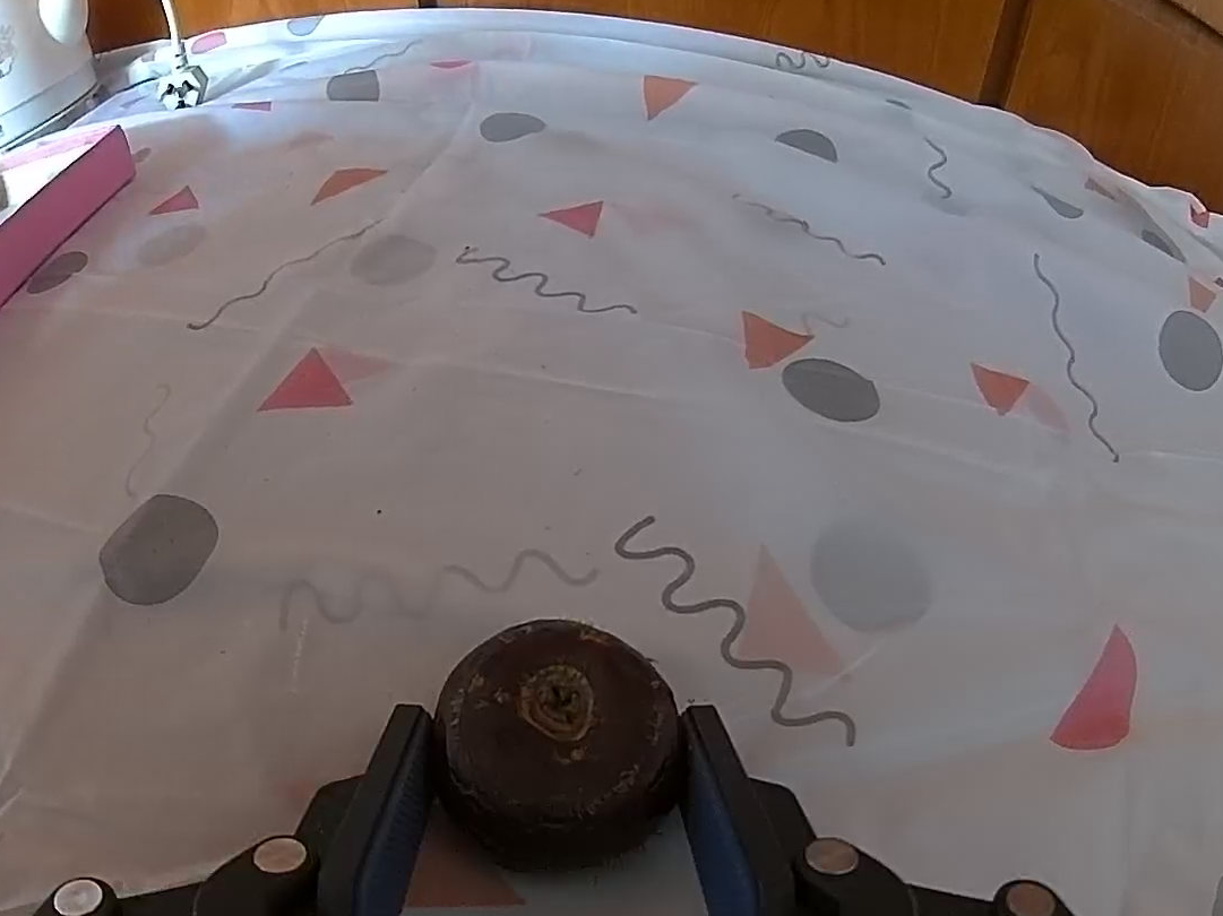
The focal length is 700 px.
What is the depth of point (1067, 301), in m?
0.197
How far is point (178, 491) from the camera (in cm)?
15.8
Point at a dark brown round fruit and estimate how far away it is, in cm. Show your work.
Pixel: (558, 736)
Opposite edges: (436, 753), (679, 737)
Span in the image = √((679 - 436)² + (753 - 737)²) = 244 px
Physical span ≈ 3.8 cm
Depth = focal length × physical span / span in the image = 700 × 3.8 / 244 = 10.9 cm
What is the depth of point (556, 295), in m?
0.209
